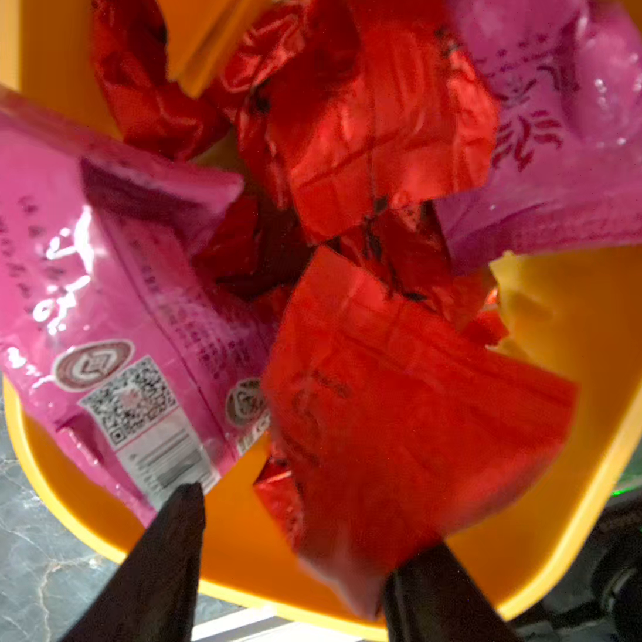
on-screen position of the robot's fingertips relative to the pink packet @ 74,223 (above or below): below
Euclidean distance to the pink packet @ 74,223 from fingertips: 7.6 centimetres
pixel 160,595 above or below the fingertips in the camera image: below
